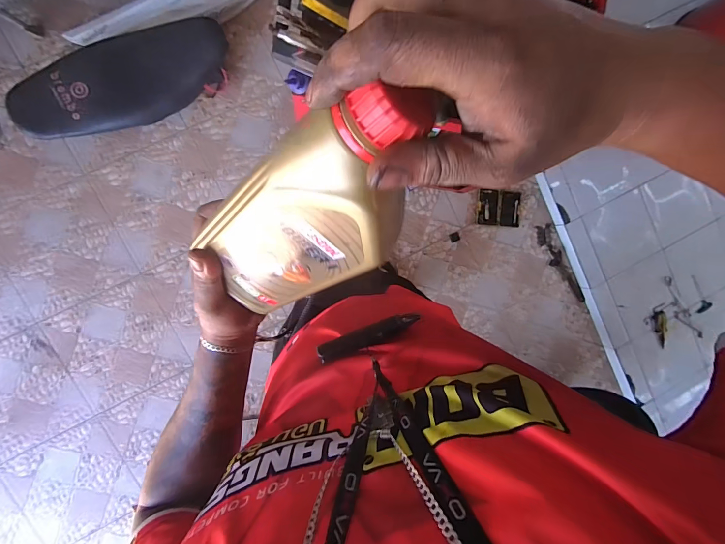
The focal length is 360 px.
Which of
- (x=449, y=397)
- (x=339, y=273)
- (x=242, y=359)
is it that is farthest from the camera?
(x=242, y=359)

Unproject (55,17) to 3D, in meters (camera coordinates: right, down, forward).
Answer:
(-1.091, -0.904, 1.275)

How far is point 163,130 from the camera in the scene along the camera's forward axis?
1310mm

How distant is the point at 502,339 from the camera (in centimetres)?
158.6

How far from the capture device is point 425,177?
16.7 centimetres

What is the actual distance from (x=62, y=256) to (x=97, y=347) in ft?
1.138

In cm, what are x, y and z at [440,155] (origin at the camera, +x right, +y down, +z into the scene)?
(3.5, -5.3, 16.2)

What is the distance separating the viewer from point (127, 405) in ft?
4.427

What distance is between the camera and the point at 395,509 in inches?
8.59

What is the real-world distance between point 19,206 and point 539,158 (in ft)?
5.462

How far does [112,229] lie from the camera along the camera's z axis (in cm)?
130.1

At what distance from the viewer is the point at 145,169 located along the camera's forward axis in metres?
1.287

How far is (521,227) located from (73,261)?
1758mm

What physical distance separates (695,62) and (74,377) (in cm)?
171.7

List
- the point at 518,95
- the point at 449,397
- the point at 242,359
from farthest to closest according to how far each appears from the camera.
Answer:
the point at 242,359
the point at 449,397
the point at 518,95

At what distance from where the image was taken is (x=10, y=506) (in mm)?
1273

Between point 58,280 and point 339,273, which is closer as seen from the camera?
point 339,273

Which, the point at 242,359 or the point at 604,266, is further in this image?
the point at 604,266

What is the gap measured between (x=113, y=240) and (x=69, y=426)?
0.687m

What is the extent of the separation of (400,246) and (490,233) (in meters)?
0.402

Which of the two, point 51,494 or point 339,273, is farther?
point 51,494

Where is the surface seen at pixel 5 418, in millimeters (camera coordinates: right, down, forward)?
(-1257, 517, 1265)

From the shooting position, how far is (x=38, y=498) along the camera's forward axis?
1295 mm
